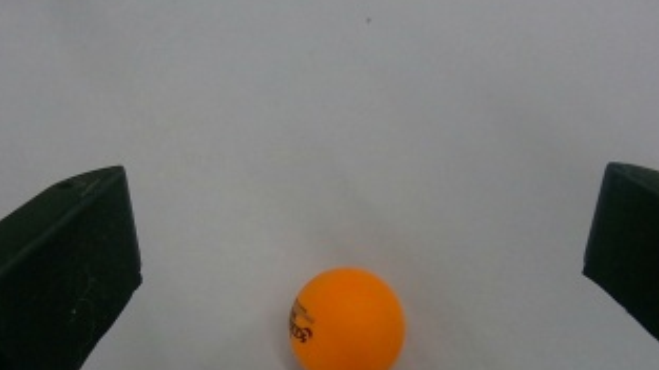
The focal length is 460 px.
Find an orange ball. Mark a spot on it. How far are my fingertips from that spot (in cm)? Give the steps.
Where the fingertips would meet: at (364, 215), depth ≈ 11.2 cm
Orange ball: at (349, 326), depth ≈ 14.3 cm
Forward = object depth − fingertip depth = 14.3 − 11.2 = 3.1 cm
Right of the fingertips ≈ -0.2 cm
Down from the fingertips ≈ 3.7 cm
Distance = √(forward² + right² + down²) = √(3.1² + (-0.2)² + 3.7²) = 4.8 cm
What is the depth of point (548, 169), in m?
0.208
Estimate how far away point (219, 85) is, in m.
0.227
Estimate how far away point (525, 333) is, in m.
0.178
